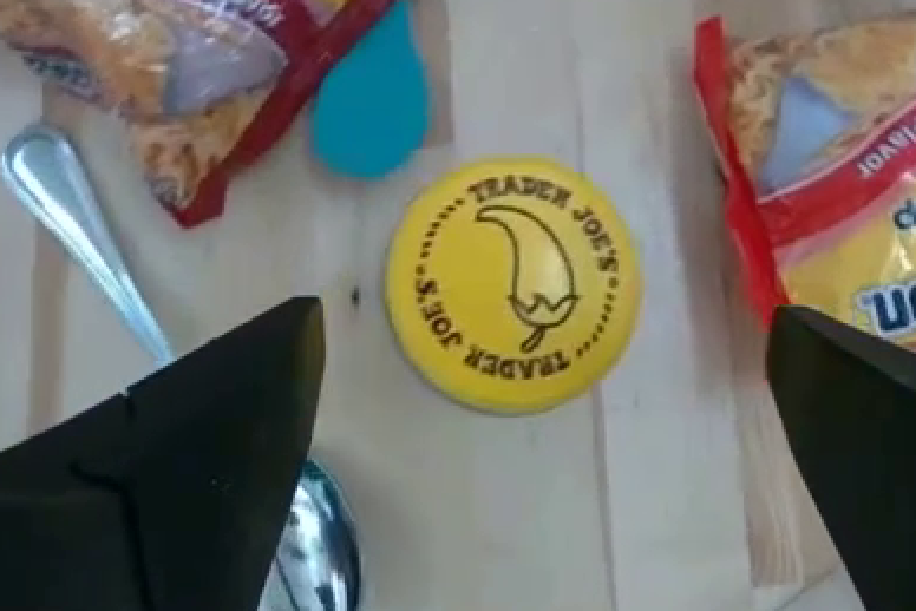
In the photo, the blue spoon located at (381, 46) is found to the left of the gripper.
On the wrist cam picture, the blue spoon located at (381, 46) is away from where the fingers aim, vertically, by 1.5 centimeters up.
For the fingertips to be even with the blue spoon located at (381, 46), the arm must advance 15.9 centimeters.
